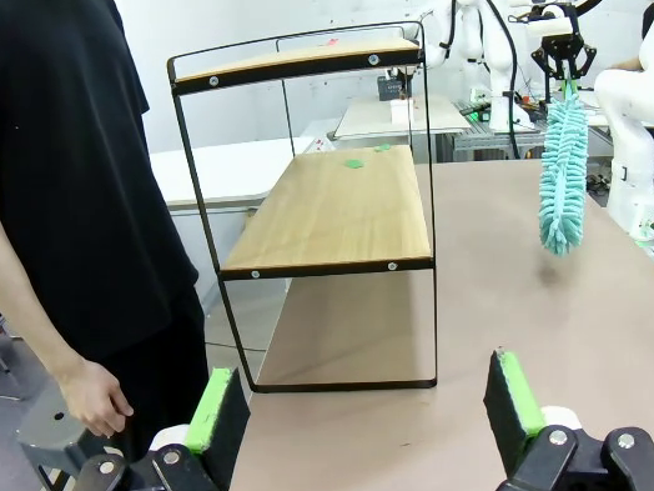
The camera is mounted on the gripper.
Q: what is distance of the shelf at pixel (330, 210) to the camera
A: 51.8 centimetres
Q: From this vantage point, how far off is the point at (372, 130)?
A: 192.8 centimetres
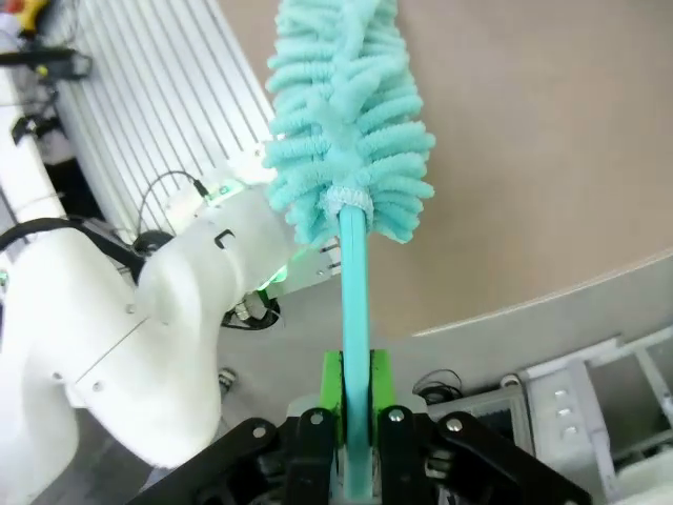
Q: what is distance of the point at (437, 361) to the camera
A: 142.8 centimetres
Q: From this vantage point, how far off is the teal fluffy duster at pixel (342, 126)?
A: 13.3 centimetres
